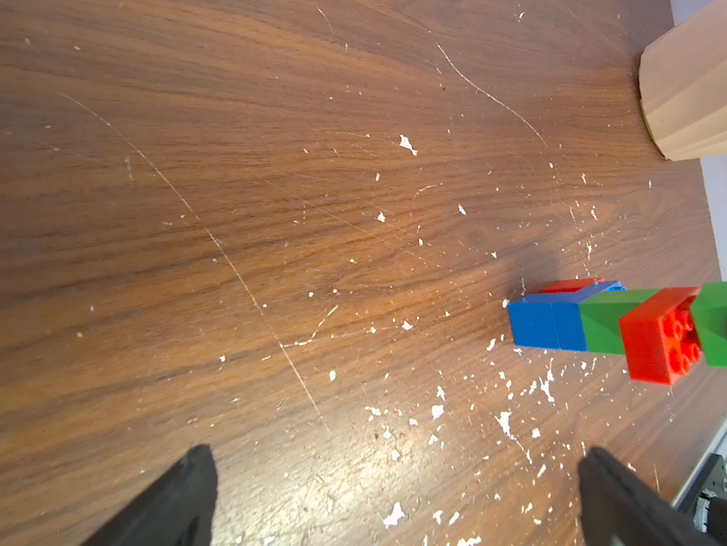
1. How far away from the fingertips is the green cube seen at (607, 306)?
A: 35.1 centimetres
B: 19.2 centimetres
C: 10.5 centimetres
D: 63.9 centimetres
B
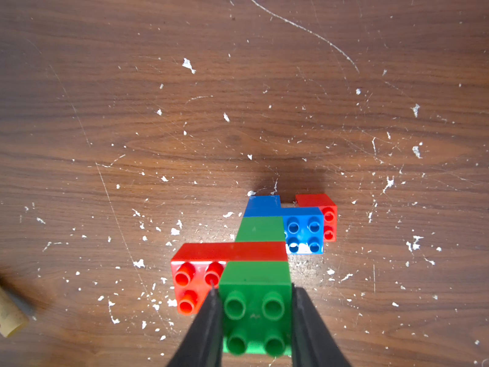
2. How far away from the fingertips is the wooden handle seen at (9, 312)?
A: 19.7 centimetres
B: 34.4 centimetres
B
